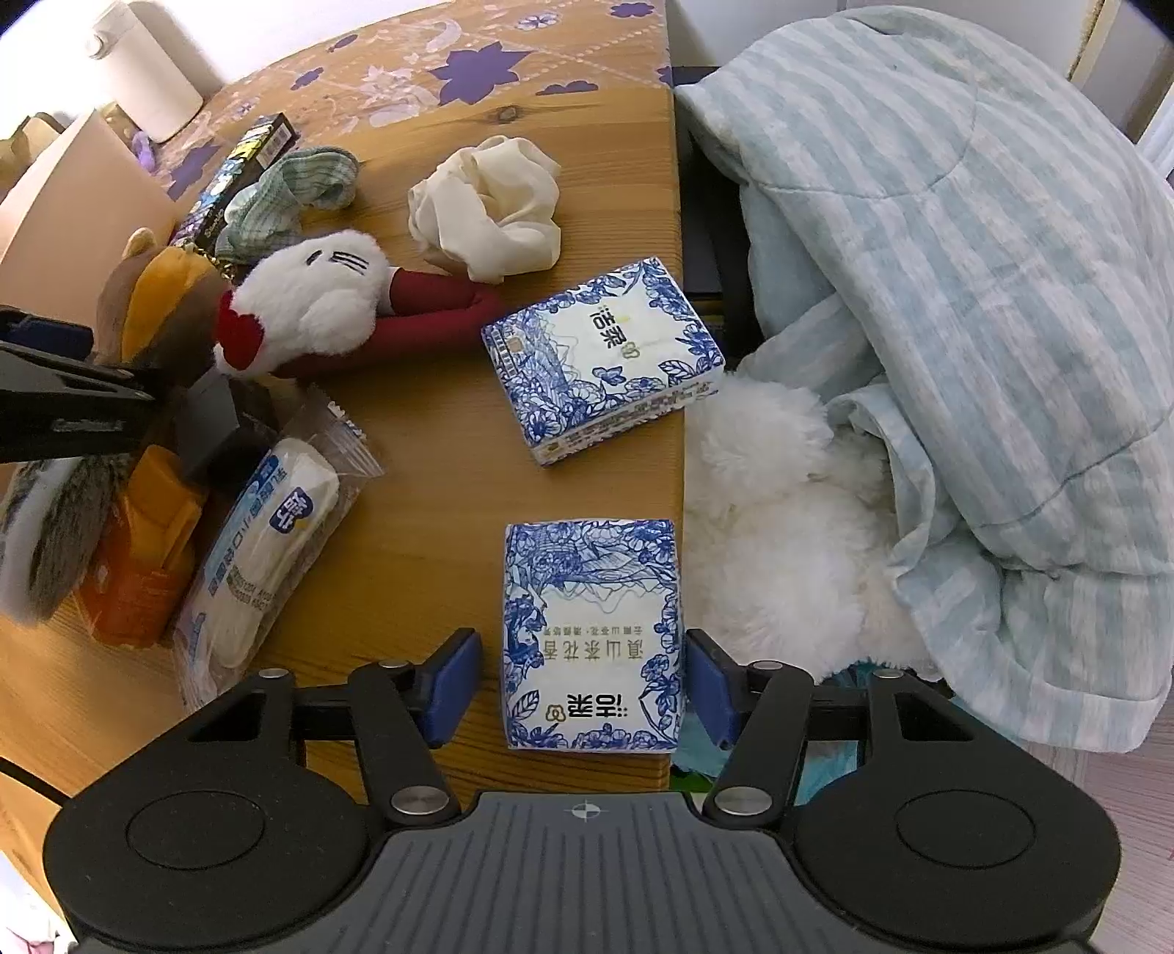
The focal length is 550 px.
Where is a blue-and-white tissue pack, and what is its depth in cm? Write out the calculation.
Location: (591, 632)
Endpoints: (592, 519), (592, 753)
Span in the image = 753 - 519 = 234 px
Actual span ≈ 5.4 cm
Distance from the camera = focal length · actual span / span in the image = 550 · 5.4 / 234 = 12.7 cm
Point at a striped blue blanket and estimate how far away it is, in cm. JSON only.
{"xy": [954, 294], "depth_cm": 15.3}
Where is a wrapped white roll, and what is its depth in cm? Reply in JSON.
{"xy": [257, 544], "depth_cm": 14.7}
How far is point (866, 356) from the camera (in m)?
0.197
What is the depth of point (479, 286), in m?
0.156
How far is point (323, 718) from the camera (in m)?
0.080
